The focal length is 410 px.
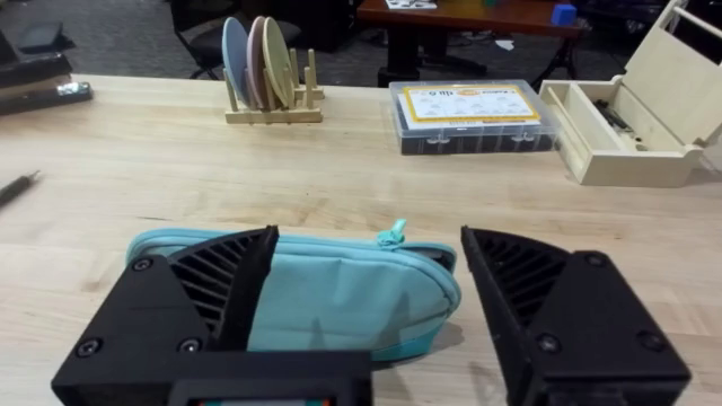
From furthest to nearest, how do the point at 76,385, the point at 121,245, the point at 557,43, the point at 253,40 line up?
the point at 557,43
the point at 253,40
the point at 121,245
the point at 76,385

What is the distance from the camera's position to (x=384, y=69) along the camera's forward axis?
1538 millimetres

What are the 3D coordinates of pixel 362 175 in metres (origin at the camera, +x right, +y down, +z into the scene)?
(-0.004, -0.025, 0.472)

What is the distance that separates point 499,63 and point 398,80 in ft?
5.77

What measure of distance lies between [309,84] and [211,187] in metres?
0.19

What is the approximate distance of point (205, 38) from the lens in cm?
209.9

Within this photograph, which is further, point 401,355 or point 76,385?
point 401,355

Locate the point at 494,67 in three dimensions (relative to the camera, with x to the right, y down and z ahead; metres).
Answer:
(0.907, -0.918, 2.909)

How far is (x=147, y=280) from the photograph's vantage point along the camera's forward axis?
0.13 m

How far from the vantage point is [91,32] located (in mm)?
3479

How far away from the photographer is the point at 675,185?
1.519 feet

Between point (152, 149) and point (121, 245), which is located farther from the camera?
point (152, 149)

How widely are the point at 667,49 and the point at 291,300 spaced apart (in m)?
0.53

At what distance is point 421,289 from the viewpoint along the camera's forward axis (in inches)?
10.33

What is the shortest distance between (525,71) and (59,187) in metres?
2.94

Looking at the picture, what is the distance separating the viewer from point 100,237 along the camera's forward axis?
0.39 m

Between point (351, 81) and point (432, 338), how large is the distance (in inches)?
102.85

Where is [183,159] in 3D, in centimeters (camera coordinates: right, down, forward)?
(-21.7, -4.5, 49.1)

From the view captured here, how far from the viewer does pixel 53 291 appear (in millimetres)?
345

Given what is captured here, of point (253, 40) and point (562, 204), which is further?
point (253, 40)

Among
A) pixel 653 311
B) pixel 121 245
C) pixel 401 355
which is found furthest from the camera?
pixel 121 245

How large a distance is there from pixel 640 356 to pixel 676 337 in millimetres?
288

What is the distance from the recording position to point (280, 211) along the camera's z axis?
0.42 m
